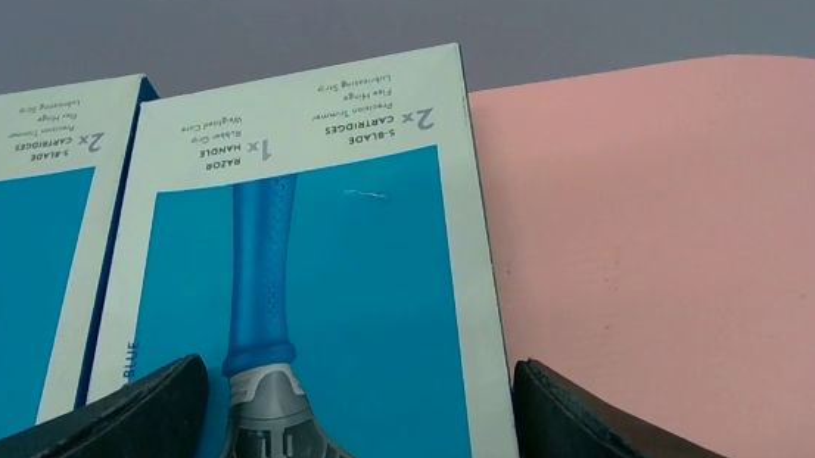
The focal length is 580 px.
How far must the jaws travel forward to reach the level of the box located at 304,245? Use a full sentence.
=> The along-axis distance from the fingertips to the box located at 304,245 works out to 3.3 cm.
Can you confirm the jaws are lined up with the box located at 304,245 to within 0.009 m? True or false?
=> False.
